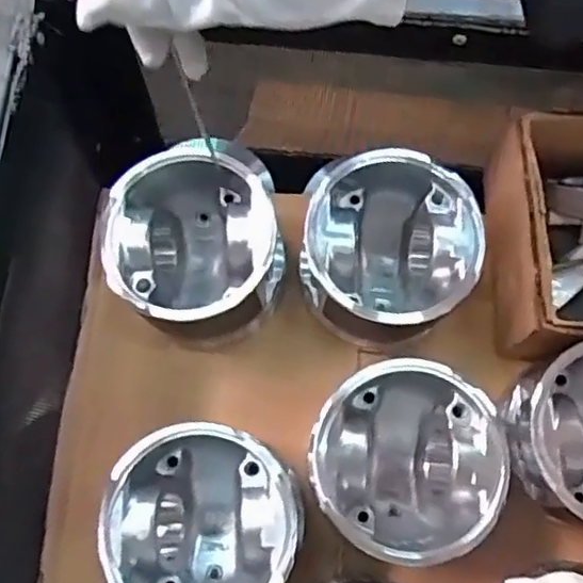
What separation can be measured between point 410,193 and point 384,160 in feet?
0.124

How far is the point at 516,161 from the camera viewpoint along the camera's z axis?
17.97 inches

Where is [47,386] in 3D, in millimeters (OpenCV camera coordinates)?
(-232, 90, 644)

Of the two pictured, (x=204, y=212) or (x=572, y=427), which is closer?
(x=572, y=427)

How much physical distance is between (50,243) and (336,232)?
0.796ft

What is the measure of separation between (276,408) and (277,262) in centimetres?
10.5

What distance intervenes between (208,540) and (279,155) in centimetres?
30.7

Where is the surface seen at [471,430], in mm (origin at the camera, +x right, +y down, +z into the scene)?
(106, 81, 395)

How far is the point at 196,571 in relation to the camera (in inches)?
16.45

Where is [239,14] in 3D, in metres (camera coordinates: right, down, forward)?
(-0.022, -0.114, 0.280)

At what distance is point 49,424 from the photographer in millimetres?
655

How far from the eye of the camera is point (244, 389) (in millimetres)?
488

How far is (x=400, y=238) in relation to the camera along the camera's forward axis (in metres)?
0.471

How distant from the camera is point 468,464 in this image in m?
0.390

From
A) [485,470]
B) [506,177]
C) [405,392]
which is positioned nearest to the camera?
[485,470]

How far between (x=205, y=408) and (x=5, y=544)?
0.880 feet

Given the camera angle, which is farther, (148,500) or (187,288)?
(187,288)

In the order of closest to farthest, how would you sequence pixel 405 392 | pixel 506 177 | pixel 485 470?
pixel 485 470 < pixel 405 392 < pixel 506 177

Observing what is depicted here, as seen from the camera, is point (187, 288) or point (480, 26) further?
point (187, 288)

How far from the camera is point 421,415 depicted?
0.433 meters

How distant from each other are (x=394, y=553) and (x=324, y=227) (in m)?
0.197

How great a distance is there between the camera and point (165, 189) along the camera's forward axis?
1.513ft

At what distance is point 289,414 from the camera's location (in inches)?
18.96
